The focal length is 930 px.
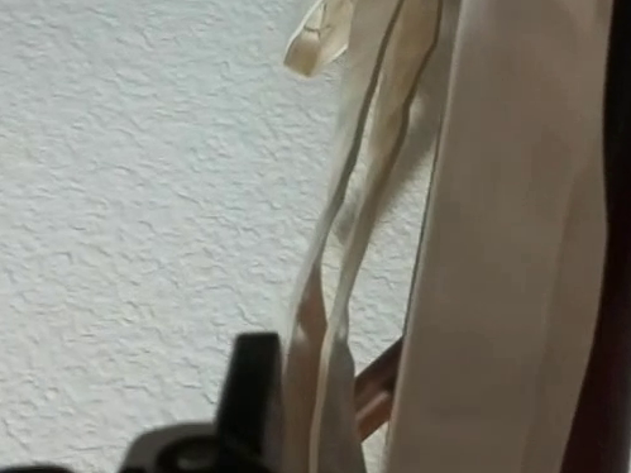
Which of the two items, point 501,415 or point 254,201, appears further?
point 254,201

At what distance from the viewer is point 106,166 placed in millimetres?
541

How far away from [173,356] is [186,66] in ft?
0.63

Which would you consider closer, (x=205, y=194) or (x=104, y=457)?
(x=104, y=457)

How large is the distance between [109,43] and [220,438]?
499mm

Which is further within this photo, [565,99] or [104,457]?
[104,457]

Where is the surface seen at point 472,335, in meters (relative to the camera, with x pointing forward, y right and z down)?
(0.186, 0.032, 0.020)

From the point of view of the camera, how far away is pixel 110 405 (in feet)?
1.56

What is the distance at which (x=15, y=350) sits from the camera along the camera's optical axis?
479 millimetres

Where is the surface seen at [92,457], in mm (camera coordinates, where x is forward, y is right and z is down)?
(460, -109, 109)

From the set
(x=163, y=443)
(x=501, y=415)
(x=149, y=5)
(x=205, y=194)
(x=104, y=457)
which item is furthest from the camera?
(x=149, y=5)

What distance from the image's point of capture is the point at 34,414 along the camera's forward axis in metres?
0.47

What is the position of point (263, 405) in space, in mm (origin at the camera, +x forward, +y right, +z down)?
(130, -7, 24)

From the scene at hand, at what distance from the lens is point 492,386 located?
18.5cm

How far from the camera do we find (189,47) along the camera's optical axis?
0.59 metres

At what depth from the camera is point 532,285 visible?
0.19 meters

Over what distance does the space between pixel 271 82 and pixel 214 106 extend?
0.04m

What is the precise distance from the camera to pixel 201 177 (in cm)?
54.9

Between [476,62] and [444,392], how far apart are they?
6.9cm

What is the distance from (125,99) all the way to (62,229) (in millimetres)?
96

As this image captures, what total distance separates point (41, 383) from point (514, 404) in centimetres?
34.1

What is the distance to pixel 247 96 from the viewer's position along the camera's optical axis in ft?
1.91

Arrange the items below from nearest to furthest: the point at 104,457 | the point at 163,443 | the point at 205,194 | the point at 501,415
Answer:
the point at 163,443 → the point at 501,415 → the point at 104,457 → the point at 205,194
